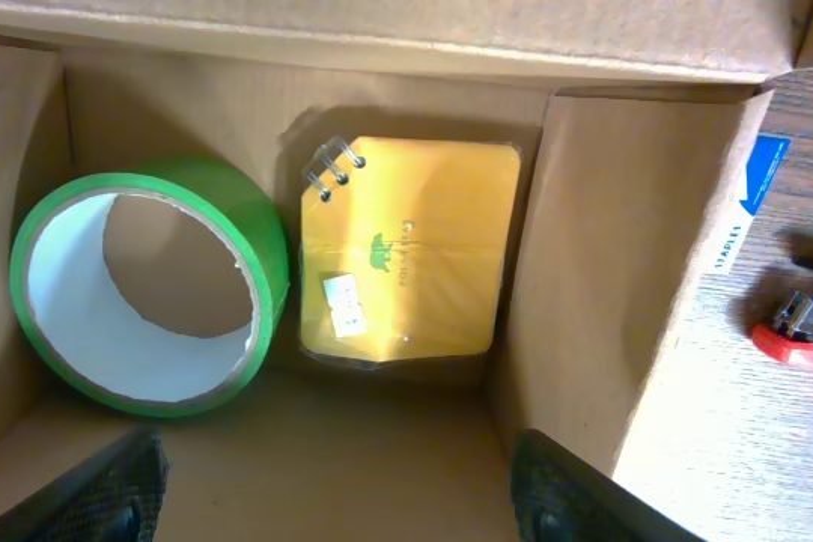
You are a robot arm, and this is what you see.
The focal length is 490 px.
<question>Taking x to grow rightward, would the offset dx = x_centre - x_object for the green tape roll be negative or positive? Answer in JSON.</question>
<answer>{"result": "positive"}</answer>
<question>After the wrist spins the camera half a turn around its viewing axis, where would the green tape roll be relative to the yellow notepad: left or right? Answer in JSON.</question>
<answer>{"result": "right"}</answer>
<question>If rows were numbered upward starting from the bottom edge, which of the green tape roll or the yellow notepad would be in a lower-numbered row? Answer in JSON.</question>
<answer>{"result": "the green tape roll"}</answer>
